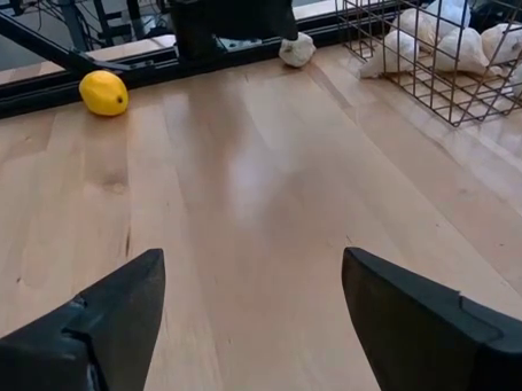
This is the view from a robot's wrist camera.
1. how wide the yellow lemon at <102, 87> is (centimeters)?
approx. 5.6 cm
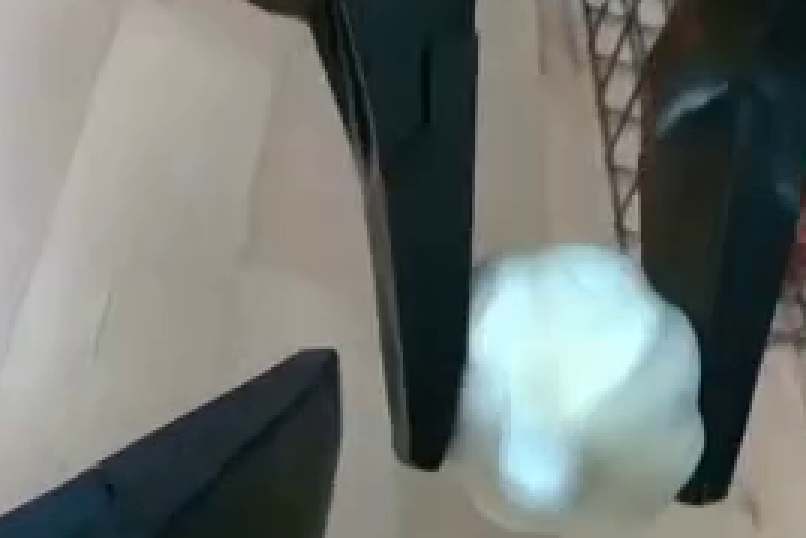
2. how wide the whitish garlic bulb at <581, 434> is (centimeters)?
approx. 2.8 cm
